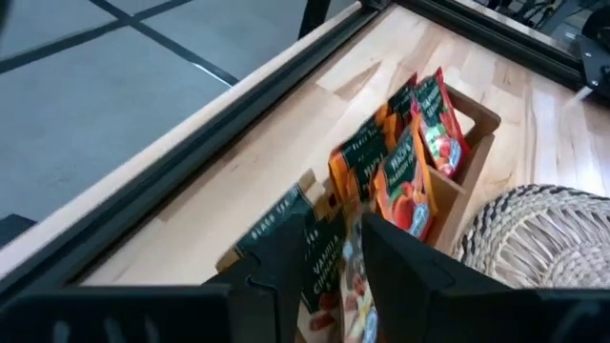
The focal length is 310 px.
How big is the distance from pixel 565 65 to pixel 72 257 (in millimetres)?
658

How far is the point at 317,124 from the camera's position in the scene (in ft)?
0.93

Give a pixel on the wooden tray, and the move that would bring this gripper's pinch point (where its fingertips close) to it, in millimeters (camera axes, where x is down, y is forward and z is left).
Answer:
(477, 124), offset (-61, 143, -130)

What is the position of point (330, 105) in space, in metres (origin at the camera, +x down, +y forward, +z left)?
(-0.069, 0.306, -0.023)

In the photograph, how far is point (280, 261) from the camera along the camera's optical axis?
70 millimetres

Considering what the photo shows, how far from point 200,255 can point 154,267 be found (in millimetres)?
26

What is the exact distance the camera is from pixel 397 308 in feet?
0.25

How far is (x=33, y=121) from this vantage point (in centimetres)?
112.7

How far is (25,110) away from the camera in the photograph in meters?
1.15

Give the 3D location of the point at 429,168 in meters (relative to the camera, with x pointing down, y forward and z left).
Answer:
(-0.005, 0.211, -0.084)

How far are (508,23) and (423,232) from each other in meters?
0.58

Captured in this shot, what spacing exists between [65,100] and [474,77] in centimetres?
144.3

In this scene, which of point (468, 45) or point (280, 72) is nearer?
point (280, 72)

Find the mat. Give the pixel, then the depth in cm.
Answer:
(534, 233), 25.8 cm

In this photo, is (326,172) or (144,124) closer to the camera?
(326,172)

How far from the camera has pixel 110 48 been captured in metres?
1.46

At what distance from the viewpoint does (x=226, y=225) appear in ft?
0.67

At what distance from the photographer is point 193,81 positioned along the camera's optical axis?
145.3 cm

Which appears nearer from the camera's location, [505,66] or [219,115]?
[219,115]

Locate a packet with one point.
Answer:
(328, 272)
